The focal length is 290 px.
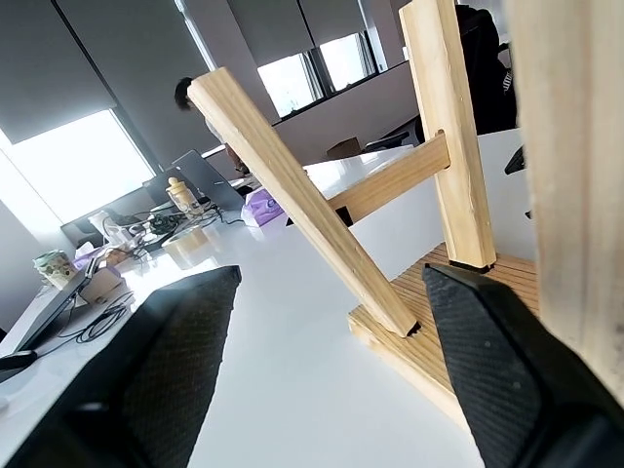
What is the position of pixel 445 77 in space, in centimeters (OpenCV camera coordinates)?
(7.9, -11.2, 18.9)

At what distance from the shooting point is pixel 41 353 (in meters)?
0.635

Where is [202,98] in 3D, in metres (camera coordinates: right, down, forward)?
(-0.060, -0.078, 0.149)

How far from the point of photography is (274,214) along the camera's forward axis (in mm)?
779

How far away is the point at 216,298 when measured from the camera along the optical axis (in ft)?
0.282

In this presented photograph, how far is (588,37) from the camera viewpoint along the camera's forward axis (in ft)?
0.241

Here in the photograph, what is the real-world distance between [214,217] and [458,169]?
3.290 feet

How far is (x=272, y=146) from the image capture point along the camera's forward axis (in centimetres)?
16.3

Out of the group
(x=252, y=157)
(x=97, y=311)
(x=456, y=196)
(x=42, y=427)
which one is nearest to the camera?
(x=42, y=427)

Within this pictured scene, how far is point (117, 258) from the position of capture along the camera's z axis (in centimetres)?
107.1

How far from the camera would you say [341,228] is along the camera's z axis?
0.611 ft

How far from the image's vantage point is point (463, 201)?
22.8 cm

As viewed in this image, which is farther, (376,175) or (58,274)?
(58,274)

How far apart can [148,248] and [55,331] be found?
0.406 metres

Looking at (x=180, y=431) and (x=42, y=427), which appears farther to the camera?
(x=180, y=431)

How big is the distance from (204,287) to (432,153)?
193 mm

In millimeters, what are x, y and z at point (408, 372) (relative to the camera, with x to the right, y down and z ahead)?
(63, 86, 213)

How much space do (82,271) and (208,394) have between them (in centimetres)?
103.5

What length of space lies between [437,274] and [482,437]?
0.137 feet

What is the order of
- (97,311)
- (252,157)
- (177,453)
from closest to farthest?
(177,453), (252,157), (97,311)

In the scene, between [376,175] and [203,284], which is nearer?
[203,284]

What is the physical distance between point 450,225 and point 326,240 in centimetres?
12.5

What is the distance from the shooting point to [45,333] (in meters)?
0.739
